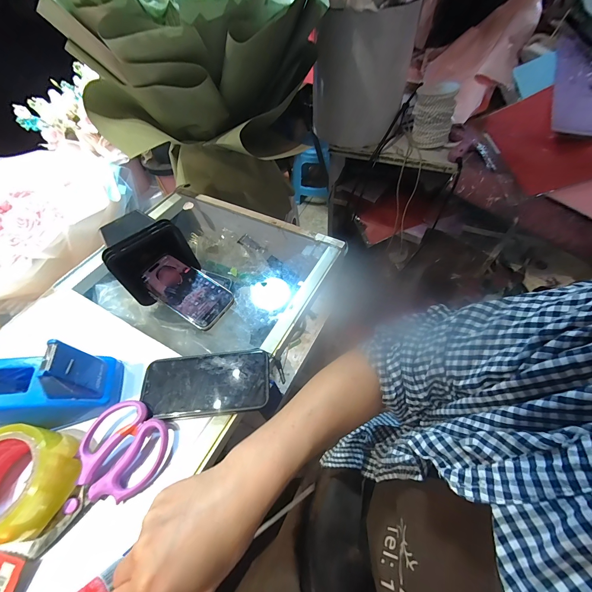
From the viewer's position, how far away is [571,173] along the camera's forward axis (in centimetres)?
59.3

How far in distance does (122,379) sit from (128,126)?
1.495 feet

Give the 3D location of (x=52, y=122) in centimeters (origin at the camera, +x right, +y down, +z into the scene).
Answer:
(-88.8, -63.4, 102.2)

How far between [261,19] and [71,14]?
28.0 cm

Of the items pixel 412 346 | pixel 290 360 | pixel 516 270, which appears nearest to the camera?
pixel 412 346

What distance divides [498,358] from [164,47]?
552 millimetres

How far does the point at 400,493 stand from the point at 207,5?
63.3 cm

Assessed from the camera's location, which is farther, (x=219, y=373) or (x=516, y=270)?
(x=516, y=270)

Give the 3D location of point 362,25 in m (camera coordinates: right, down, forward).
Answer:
(0.130, -0.526, 0.544)

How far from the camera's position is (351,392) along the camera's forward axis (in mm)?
285

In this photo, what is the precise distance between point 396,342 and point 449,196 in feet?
1.81

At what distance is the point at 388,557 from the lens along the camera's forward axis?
0.28 meters

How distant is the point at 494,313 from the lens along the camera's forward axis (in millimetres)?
247

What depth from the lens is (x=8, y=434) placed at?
0.30 meters

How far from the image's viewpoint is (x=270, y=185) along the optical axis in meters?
0.74

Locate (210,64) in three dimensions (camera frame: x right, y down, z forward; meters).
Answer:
(-0.131, -0.355, 0.429)

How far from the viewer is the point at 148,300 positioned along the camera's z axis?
16.77 inches

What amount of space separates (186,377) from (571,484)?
1.169 feet

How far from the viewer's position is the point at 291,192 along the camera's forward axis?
0.88 m

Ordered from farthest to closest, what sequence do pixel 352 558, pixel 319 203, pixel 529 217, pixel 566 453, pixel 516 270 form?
pixel 319 203 > pixel 516 270 > pixel 529 217 > pixel 352 558 > pixel 566 453

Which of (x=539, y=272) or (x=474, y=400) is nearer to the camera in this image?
(x=474, y=400)

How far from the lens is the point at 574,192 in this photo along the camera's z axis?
0.58m
